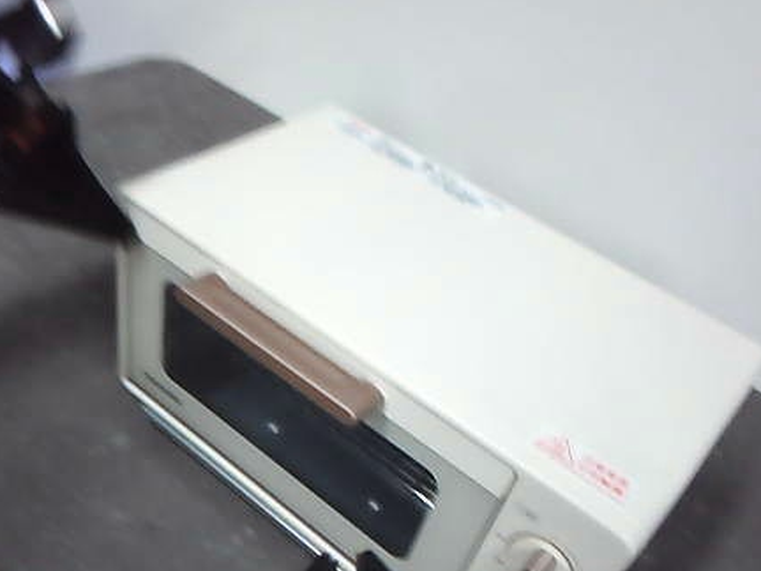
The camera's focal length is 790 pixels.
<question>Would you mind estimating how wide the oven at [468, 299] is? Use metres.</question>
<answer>0.351 m.</answer>
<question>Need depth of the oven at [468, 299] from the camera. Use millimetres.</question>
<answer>463 mm.</answer>
